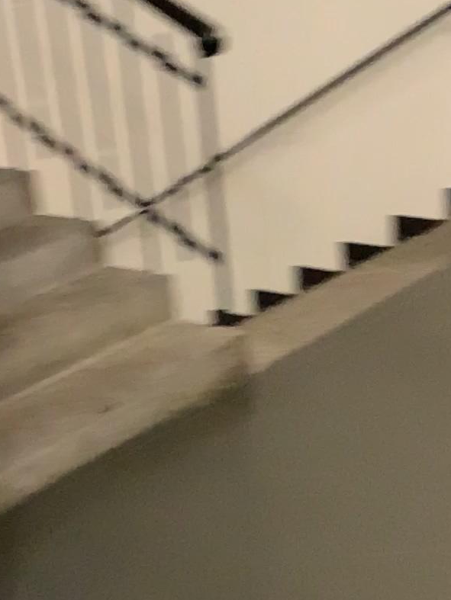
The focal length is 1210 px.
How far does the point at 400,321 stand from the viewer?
416 centimetres

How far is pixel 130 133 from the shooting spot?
161 inches

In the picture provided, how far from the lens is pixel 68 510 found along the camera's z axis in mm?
3117

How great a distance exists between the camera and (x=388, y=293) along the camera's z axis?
4421 millimetres

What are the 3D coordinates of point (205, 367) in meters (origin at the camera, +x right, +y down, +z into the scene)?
(-0.06, 0.21, 3.71)

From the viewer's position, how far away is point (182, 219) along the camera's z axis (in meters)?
4.02

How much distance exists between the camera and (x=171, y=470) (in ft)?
10.7

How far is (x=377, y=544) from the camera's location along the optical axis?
2.81 metres

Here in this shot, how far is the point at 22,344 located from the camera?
3.56 meters

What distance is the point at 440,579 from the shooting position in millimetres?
2645
